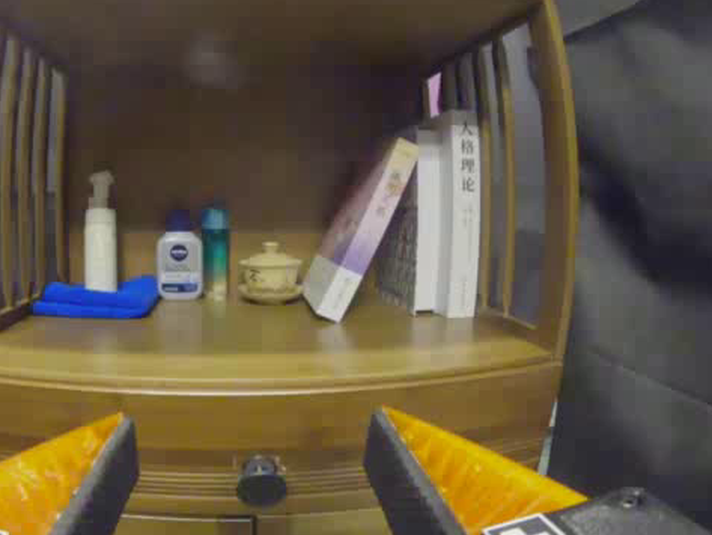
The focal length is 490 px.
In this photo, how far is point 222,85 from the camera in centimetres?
64.1

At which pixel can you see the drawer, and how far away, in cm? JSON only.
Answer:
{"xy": [253, 433], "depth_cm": 35.4}

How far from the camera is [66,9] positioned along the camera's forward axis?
345 millimetres

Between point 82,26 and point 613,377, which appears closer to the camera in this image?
point 82,26

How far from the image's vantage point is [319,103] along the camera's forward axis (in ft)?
2.247

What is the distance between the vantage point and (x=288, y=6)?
418 millimetres

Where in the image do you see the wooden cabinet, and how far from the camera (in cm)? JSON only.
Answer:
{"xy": [246, 312], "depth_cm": 57.2}

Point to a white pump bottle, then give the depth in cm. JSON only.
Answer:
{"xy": [100, 232], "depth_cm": 57.7}

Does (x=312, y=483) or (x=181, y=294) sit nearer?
(x=312, y=483)

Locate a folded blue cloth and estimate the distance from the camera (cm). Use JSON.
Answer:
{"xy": [97, 299], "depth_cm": 49.9}

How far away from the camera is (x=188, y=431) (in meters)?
0.341

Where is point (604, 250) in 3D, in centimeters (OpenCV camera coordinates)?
(56.0, -2.8, 97.6)

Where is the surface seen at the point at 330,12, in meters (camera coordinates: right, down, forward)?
(-0.014, -0.303, 0.443)

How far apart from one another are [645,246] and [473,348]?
652 millimetres

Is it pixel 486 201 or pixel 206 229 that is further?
pixel 206 229

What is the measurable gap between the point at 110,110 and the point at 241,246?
30.1 centimetres

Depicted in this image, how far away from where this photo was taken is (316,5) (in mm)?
418

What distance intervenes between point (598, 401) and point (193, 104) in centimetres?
103.5

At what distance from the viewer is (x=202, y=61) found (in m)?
0.576

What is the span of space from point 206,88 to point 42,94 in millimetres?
241

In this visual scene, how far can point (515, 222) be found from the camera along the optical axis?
50.0 cm

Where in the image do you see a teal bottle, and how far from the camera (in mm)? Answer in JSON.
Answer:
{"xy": [216, 250], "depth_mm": 643}
